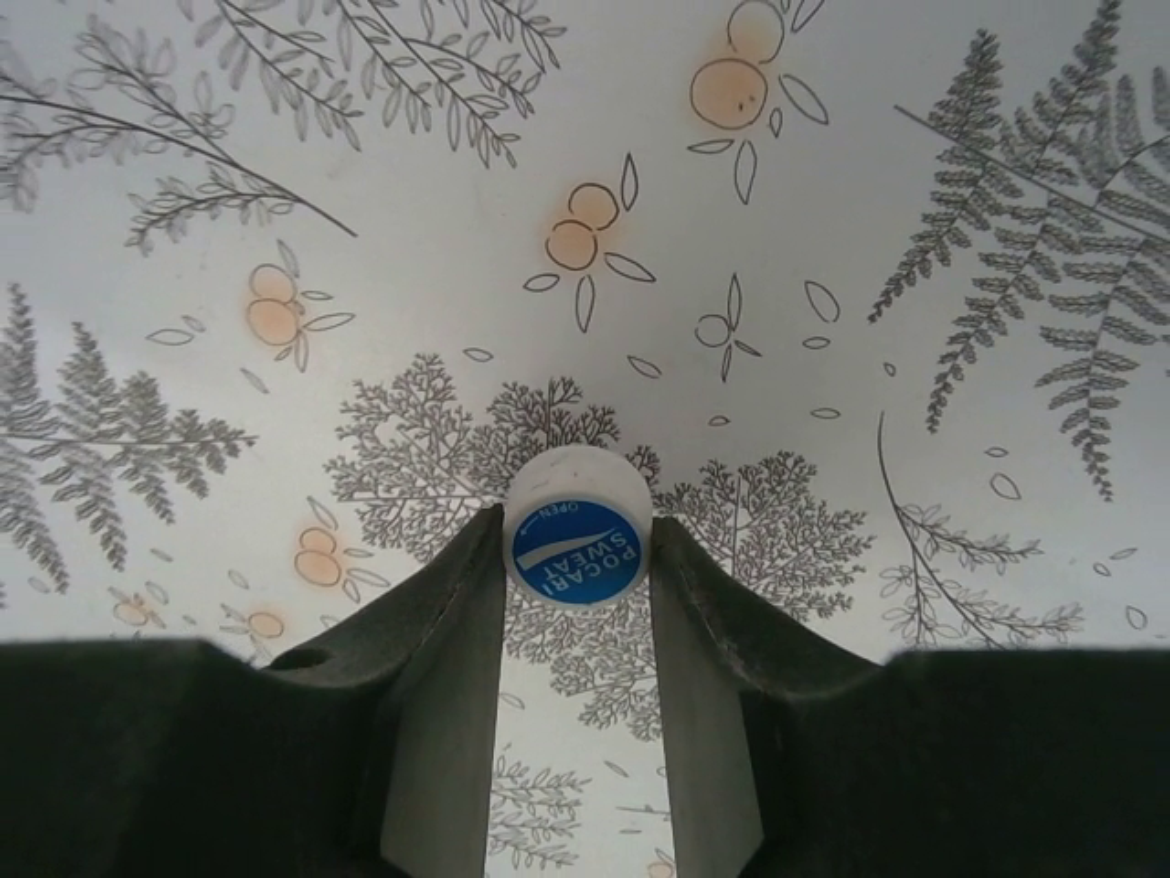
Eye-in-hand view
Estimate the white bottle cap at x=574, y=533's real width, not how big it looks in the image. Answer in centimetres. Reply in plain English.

The white bottle cap at x=574, y=533 is roughly 2.8 cm across.

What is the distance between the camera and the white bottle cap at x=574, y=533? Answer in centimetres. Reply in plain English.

Relative to the camera, the white bottle cap at x=574, y=533 sits at a depth of 13.5 cm.

